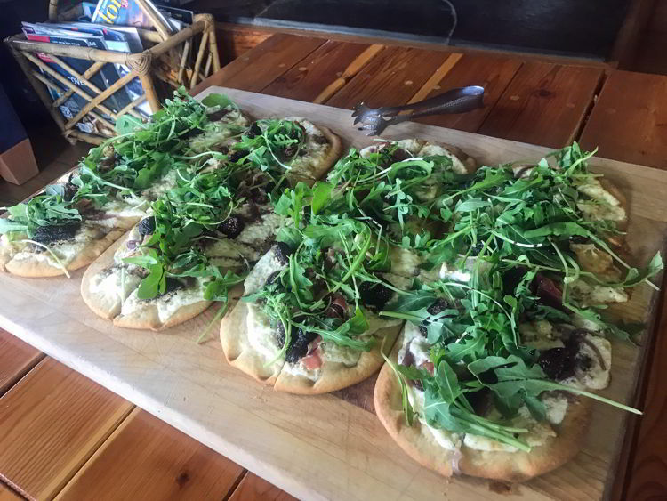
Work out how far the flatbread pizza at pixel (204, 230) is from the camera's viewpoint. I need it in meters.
0.646 m.

